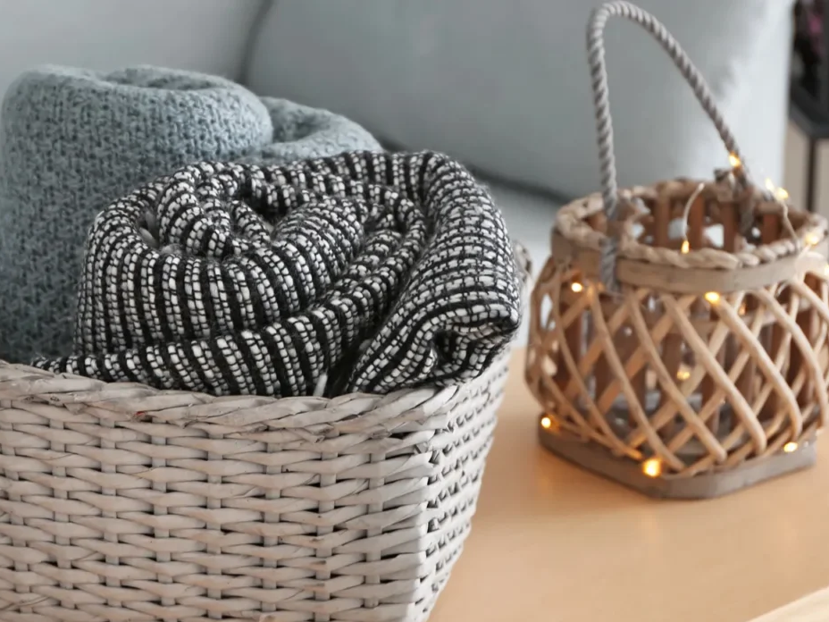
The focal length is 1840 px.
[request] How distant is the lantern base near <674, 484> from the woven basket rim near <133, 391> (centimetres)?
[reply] About 40.9 cm
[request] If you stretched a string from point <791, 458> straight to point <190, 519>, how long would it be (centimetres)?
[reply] About 45.6 cm
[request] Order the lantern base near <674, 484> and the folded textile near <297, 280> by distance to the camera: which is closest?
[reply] The folded textile
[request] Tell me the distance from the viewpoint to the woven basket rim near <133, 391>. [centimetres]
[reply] About 96.1 cm
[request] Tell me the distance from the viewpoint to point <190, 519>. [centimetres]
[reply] About 98.2 cm
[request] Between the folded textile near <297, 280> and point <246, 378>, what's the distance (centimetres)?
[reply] About 6.4 cm
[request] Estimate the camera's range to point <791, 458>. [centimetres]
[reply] About 123.7 cm
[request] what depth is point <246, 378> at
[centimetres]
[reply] About 99.2 cm
